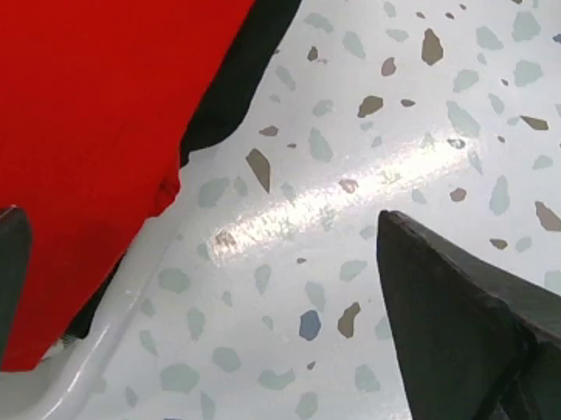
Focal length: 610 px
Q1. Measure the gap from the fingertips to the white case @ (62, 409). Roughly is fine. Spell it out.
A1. Twelve centimetres.

